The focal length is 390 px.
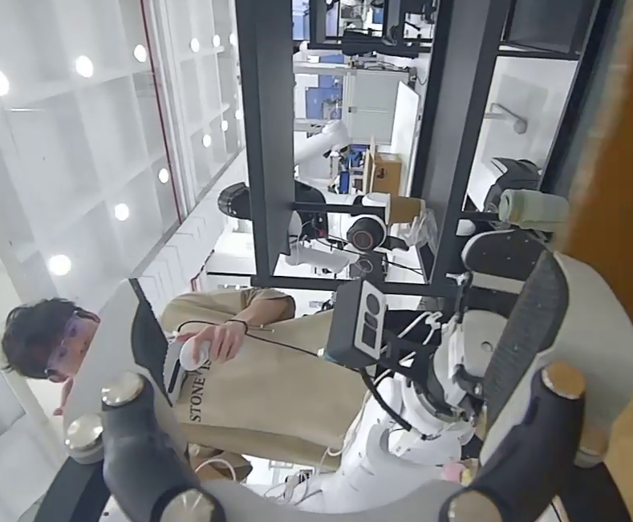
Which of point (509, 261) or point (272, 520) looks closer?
point (272, 520)

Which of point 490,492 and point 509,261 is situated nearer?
point 490,492

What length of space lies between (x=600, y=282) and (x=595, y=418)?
0.094ft

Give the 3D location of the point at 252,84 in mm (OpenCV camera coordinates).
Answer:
(-96, -255, 559)

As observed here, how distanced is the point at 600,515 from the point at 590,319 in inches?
1.45

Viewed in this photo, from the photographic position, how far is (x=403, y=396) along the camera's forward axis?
34.7cm

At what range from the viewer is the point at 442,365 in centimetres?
30.4

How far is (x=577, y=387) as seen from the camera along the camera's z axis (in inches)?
2.68

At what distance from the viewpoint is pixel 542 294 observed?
8.5 centimetres

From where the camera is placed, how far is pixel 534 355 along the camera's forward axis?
0.250 feet

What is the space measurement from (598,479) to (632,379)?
0.85 inches

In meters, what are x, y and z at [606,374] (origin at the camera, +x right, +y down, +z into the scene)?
(0.057, 0.023, 0.072)

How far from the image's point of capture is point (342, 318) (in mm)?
310

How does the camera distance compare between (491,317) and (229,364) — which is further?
(229,364)

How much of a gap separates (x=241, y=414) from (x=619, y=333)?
0.856 metres

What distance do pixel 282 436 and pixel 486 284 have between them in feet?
2.175

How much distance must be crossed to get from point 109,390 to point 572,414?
0.087 meters

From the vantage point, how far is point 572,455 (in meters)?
0.064

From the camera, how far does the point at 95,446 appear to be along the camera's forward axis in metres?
0.080

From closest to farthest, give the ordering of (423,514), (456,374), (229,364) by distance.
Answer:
(423,514)
(456,374)
(229,364)

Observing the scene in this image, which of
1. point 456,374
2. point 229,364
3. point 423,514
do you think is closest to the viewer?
point 423,514

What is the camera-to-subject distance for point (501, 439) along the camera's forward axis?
0.072 m

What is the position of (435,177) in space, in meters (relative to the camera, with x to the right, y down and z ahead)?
(0.240, -0.164, 0.763)
